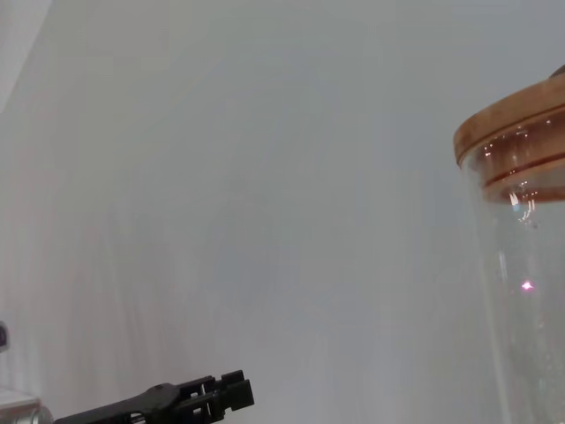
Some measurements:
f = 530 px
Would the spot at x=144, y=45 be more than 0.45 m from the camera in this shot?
Yes.
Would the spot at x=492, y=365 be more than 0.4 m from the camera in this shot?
No.
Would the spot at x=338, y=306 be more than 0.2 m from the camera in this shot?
Yes.
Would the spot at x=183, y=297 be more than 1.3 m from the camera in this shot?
No.
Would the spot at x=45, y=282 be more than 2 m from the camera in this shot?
No.
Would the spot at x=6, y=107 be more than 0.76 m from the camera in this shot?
Yes.
